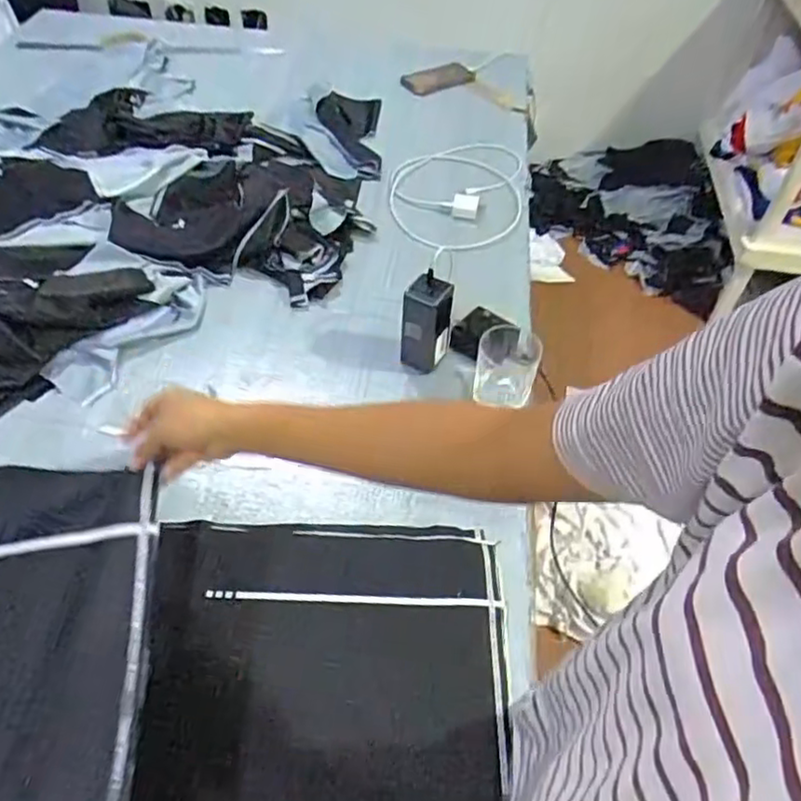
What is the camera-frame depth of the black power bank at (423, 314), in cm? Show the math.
Edges: (431, 268), (421, 373)
True size across the view ≈ 14.4 cm
Size in pixels = √((431 - 421)² + (373 - 268)²) = 105 px
Focal length ≈ 660 px
Depth = focal length · true size / size in pixels = 660 · 14.4 / 105 = 90.5 cm
